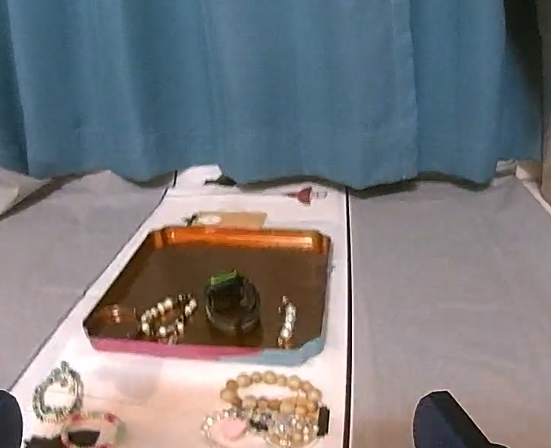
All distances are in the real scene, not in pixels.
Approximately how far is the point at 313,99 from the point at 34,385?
1.880ft

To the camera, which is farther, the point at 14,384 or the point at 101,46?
the point at 101,46

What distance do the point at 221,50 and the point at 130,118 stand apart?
21.8 centimetres

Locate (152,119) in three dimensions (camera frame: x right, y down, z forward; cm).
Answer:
(-21.9, -19.2, 80.5)

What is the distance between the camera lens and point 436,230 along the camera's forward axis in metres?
0.641

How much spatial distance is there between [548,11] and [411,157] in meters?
0.347

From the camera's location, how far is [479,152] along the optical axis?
0.717m

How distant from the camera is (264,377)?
15.57 inches

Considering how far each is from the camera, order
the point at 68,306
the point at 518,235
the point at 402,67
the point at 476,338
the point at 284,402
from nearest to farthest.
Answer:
the point at 284,402 → the point at 476,338 → the point at 68,306 → the point at 518,235 → the point at 402,67

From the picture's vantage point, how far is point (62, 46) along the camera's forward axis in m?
0.775

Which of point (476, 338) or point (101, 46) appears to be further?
point (101, 46)

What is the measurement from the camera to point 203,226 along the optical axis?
2.146ft

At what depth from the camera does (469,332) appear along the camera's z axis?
17.27 inches

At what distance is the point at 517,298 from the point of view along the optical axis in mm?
479

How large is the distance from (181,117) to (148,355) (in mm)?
520

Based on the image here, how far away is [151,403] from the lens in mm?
374

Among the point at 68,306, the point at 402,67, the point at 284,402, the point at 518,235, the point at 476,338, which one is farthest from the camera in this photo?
the point at 402,67

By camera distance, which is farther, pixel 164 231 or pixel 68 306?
pixel 164 231

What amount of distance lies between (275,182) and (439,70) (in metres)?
0.355

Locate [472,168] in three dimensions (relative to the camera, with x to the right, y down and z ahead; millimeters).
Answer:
(338, -97, 738)

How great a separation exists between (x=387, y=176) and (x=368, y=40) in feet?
0.709

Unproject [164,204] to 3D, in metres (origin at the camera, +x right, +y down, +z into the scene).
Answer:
(-0.191, -0.034, 0.787)

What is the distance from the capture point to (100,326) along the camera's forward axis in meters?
0.467
